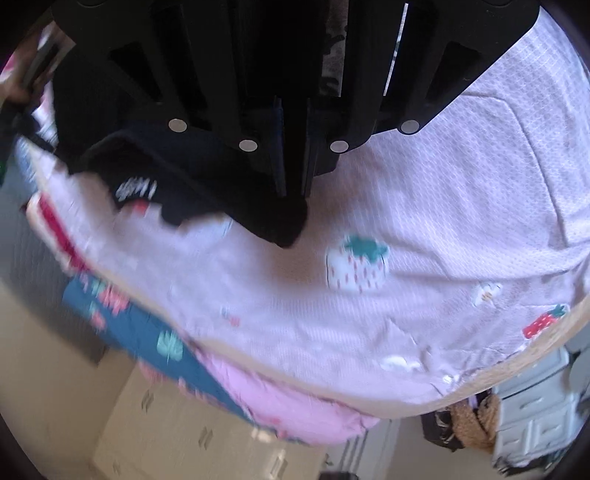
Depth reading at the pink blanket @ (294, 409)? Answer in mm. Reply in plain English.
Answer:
From the viewpoint of this photo, the pink blanket @ (294, 409) is 731 mm away.
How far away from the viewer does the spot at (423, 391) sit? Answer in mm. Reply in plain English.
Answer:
The camera is separated from the spot at (423, 391) by 321 mm.
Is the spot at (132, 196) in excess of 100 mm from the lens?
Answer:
Yes.
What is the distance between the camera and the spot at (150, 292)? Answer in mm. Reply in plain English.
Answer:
The range from the camera to the spot at (150, 292) is 467 mm.
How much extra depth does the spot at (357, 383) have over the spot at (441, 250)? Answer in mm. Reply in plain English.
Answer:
Taking the spot at (441, 250) as the reference, the spot at (357, 383) is farther away by 199 mm.
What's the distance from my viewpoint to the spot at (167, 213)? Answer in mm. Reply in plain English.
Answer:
From the viewpoint of this photo, the spot at (167, 213) is 226 mm away.
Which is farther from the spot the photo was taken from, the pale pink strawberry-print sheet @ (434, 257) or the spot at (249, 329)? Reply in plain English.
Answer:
Between the pale pink strawberry-print sheet @ (434, 257) and the spot at (249, 329), the one lying at greater depth is the spot at (249, 329).
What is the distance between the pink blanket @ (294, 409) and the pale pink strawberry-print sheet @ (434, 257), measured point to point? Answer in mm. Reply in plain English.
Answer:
The estimated distance from the pale pink strawberry-print sheet @ (434, 257) to the pink blanket @ (294, 409) is 877 mm.
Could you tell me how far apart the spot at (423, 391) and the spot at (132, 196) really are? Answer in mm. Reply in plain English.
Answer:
The direct distance between the spot at (423, 391) and the spot at (132, 196) works out to 596 mm.
